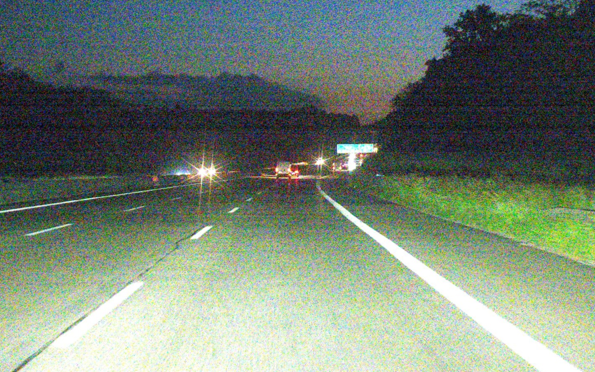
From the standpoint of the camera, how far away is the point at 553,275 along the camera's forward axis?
811 inches

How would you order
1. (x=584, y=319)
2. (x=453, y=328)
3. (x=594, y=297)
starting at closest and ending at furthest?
(x=453, y=328), (x=584, y=319), (x=594, y=297)

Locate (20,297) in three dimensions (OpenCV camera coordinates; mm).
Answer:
(-3108, 1246, 16009)

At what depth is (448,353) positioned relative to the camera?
465 inches

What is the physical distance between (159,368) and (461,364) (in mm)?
2389

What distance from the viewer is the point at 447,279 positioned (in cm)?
1949

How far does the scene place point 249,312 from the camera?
1479cm

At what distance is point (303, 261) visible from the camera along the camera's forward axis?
2283 cm

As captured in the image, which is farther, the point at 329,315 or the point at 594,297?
the point at 594,297

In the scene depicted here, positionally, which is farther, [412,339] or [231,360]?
[412,339]

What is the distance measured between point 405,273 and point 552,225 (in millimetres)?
8255

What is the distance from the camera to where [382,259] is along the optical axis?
77.5ft

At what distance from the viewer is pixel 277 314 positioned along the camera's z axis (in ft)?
47.7

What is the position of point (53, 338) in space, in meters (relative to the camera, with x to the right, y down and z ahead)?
(-2.09, 1.30, 12.20)

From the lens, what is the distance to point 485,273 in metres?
20.5

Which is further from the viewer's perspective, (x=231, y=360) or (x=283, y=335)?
(x=283, y=335)

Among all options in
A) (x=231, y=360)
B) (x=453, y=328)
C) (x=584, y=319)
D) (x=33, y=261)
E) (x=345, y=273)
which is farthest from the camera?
(x=33, y=261)

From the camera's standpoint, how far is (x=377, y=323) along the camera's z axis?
13913 mm

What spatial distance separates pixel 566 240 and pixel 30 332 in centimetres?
1530

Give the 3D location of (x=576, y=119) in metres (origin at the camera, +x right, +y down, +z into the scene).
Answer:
(9.93, -2.37, 50.71)

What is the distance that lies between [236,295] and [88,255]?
7411 millimetres

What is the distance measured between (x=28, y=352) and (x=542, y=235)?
61.5 feet

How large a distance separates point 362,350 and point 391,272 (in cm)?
882
